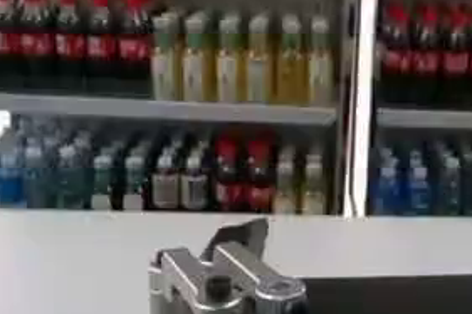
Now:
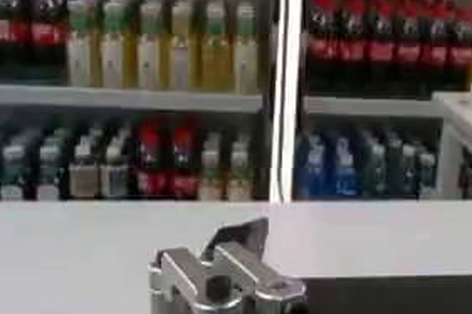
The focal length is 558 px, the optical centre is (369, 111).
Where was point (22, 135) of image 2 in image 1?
[110, 146]
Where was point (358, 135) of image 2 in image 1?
[432, 147]
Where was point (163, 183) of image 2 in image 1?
[239, 195]
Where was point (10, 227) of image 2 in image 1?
[103, 236]
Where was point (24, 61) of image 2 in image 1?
[113, 76]
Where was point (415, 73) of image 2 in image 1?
out of view
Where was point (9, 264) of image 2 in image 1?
[102, 272]
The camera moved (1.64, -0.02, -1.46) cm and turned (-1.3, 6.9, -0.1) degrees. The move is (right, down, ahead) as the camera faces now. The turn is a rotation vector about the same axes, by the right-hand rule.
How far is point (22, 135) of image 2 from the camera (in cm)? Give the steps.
In image 1: (110, 146)
Lens distortion: small
Without the rotation = (110, 146) rotated by (1.3, -6.9, 0.1) degrees = (23, 135)
Parallax in x = 23 - 22 = 1 px, too small to triangulate
Estimated depth: about 134.9 cm
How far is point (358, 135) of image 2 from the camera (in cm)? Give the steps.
In image 1: (432, 147)
Lens distortion: small
Without the rotation = (432, 147) rotated by (1.3, -6.9, 0.1) degrees = (364, 134)
Parallax in x = 364 - 358 = 6 px, too small to triangulate
Estimated depth: about 153.8 cm
